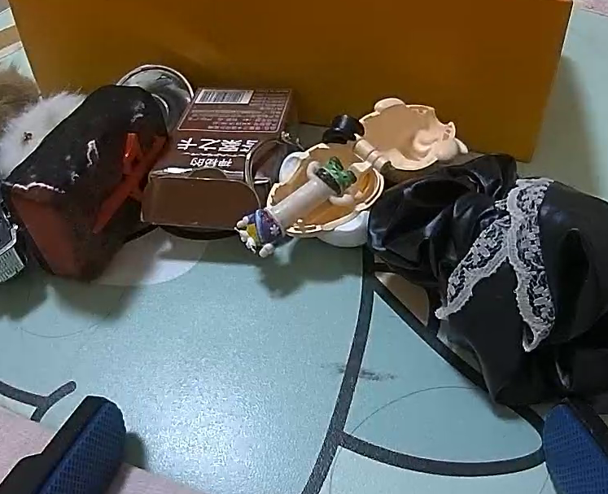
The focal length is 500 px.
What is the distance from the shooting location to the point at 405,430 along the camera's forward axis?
0.363 ft

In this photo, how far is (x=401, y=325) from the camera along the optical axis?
0.131 meters

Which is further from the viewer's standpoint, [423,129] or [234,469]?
[423,129]

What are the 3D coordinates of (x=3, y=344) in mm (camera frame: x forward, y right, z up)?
(133, -93, -29)

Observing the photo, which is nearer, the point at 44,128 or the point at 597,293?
the point at 597,293

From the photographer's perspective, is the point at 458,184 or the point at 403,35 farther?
the point at 403,35

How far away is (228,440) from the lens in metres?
0.112

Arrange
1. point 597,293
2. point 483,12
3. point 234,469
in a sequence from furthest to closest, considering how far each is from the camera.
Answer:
1. point 483,12
2. point 234,469
3. point 597,293

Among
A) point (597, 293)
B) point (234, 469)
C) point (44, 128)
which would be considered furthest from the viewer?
point (44, 128)

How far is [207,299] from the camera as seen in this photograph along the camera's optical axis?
141 millimetres

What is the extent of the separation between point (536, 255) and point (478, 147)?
8.8cm

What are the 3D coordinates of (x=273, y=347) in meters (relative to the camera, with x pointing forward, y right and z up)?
(0.129, -0.008, -0.026)

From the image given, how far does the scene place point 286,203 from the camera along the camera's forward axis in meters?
0.138

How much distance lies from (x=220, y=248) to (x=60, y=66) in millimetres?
131

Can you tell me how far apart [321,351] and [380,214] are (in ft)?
0.127

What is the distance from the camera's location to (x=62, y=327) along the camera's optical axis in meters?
0.137

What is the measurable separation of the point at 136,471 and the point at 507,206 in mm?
103

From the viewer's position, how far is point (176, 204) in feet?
0.487

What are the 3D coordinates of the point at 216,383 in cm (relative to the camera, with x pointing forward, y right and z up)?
(12.3, -2.2, -3.4)

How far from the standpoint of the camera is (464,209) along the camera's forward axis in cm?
11.2

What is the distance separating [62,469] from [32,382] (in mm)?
56

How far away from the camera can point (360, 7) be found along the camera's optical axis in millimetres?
145

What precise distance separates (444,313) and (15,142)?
15.7 centimetres
